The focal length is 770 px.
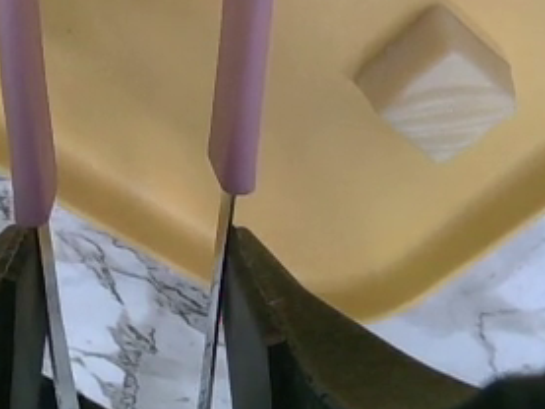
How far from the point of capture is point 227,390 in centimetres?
27.3

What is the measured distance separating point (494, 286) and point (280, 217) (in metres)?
0.072

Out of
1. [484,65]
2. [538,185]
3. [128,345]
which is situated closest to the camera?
[484,65]

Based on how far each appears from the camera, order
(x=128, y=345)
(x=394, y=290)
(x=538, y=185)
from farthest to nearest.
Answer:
(x=128, y=345) > (x=394, y=290) > (x=538, y=185)

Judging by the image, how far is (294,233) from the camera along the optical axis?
0.722ft

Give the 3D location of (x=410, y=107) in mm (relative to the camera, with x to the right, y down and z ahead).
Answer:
(30, -22, 176)

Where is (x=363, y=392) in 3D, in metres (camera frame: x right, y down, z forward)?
(0.008, 0.017, 0.073)

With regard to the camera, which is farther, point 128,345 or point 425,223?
point 128,345

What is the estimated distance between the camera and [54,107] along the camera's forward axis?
188mm

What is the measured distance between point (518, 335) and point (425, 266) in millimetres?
55

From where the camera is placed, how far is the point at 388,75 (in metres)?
0.179

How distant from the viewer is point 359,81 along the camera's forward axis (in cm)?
18.7

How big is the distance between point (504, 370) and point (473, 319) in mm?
29

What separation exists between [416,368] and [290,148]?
0.122 meters

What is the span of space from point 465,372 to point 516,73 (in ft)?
0.388

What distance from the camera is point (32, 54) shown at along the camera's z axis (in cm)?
11.7

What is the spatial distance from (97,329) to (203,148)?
83 mm

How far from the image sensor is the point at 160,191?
0.208m

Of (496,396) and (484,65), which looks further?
(484,65)

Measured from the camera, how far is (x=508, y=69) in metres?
0.186

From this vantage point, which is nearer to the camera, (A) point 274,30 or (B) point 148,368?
(A) point 274,30

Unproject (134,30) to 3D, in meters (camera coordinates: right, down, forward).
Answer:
(-0.032, -0.041, 0.175)

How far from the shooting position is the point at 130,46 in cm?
17.8
